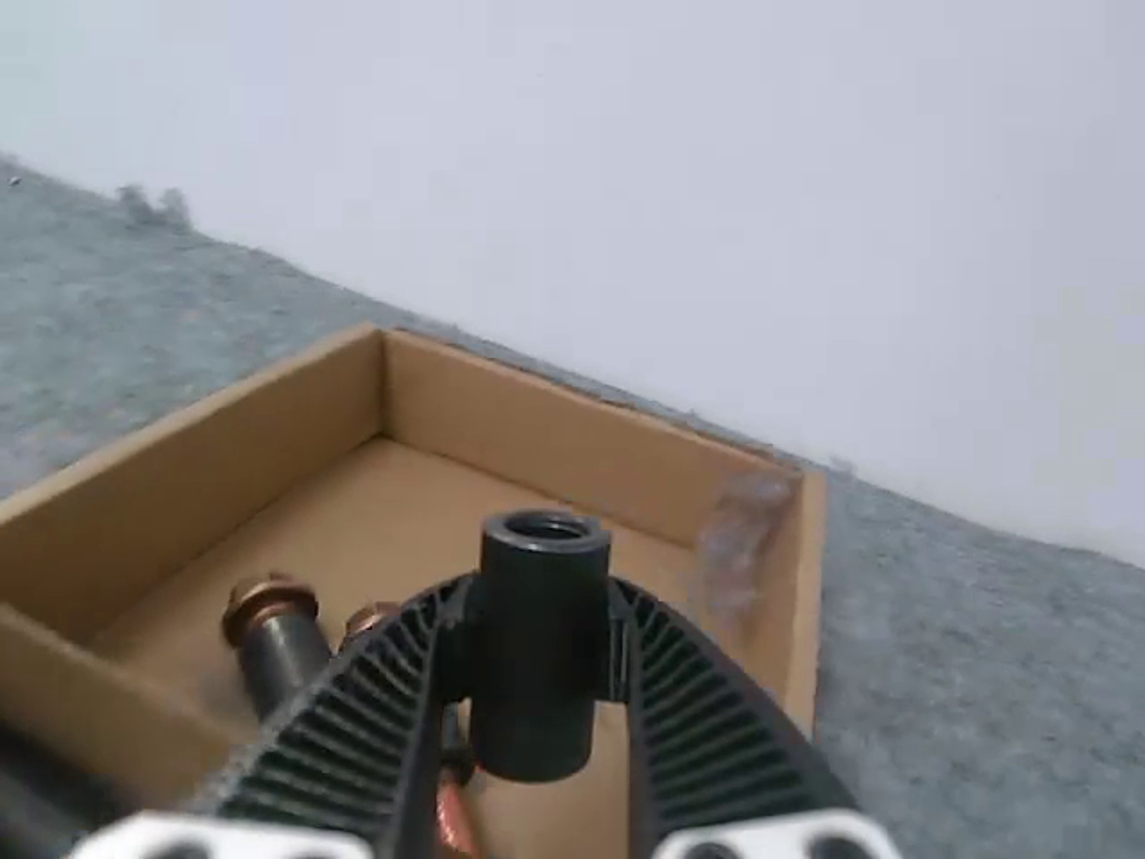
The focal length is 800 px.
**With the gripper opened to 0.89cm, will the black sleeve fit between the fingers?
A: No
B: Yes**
A

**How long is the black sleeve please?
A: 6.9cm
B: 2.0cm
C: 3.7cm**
C

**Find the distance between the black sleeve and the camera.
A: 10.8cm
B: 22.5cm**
A

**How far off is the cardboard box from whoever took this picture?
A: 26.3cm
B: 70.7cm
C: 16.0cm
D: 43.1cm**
A

